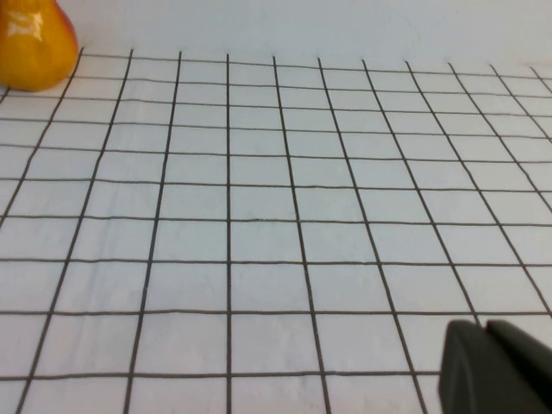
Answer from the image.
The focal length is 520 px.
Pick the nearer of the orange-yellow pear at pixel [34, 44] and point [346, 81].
orange-yellow pear at pixel [34, 44]

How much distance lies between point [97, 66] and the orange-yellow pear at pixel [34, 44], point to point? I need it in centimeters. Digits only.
8.3

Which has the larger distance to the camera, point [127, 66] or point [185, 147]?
point [127, 66]

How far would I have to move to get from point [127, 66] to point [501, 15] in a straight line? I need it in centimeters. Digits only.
40.0

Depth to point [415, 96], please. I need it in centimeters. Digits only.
52.9

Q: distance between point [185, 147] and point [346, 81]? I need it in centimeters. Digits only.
20.2

